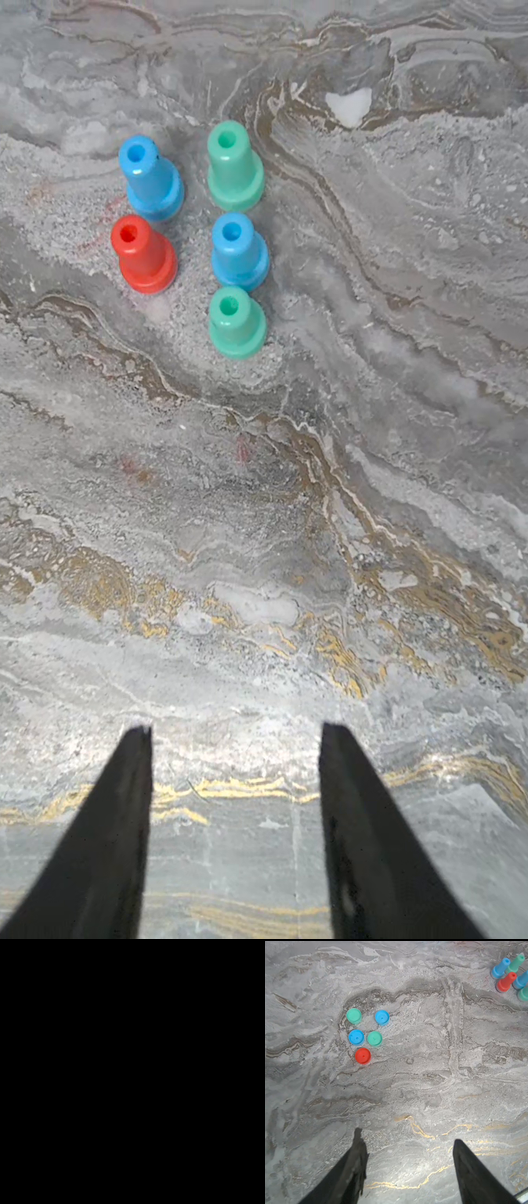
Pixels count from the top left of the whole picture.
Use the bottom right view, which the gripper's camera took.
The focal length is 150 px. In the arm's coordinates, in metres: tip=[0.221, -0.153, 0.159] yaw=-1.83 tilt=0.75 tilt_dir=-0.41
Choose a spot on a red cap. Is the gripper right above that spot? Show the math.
Red cap: at (363, 1056)
Where the gripper would land: (397, 1124)
Error right in the picture ≈ -0.061 m
Error up in the picture ≈ 0.104 m
Picture right, in the arm's axes = (cos(yaw), sin(yaw)) = (cos(-1.83), sin(-1.83)) = (-0.256, -0.967)
Picture up, in the arm's axes = (-sin(yaw), cos(yaw)) = (0.967, -0.256)
Move = error right × picture right + error up × picture up = -0.061 × (-0.256, -0.967) + 0.104 × (0.967, -0.256) = (0.116, 0.032) m
Target = tip + move = (0.221, -0.153) + (0.116, 0.032) = (0.337, -0.121) m
Length of the move = √(0.116² + 0.032²) = 0.120 m
Lined up (within 0.02 m)? 0.120 ≥ 0.02, so no
